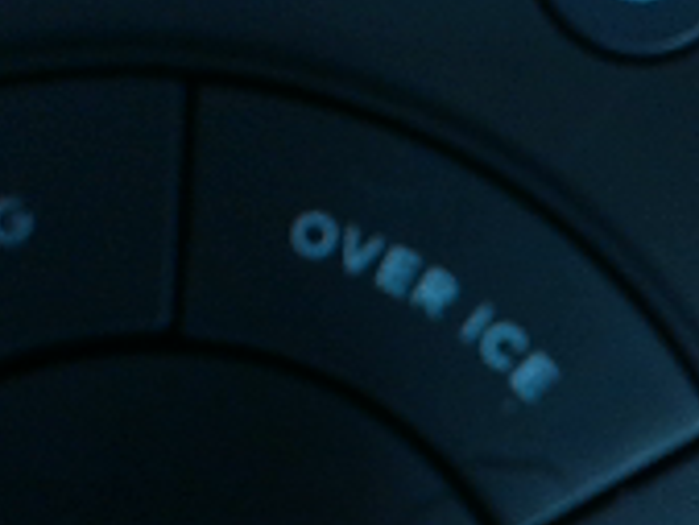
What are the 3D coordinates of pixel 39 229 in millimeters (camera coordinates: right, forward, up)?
(-15, 63, 2)

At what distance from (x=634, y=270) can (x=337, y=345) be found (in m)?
0.016

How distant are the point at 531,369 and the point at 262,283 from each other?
0.014 meters

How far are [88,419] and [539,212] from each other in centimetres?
2.5

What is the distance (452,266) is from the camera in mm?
65

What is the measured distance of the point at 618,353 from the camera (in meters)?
0.065

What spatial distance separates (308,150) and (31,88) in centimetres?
1.4

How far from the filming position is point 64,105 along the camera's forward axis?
0.064 metres

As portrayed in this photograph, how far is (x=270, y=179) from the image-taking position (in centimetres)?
6.4

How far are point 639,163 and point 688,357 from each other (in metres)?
0.011

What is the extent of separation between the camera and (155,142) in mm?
64

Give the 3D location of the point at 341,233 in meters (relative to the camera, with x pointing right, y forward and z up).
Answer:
(0.000, 0.064, 0.001)

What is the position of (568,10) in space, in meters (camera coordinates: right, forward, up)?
(0.012, 0.068, 0.014)

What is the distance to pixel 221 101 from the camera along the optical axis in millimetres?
65

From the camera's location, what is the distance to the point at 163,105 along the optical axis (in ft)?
0.212

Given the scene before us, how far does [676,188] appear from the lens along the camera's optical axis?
0.067 m

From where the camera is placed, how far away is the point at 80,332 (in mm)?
63
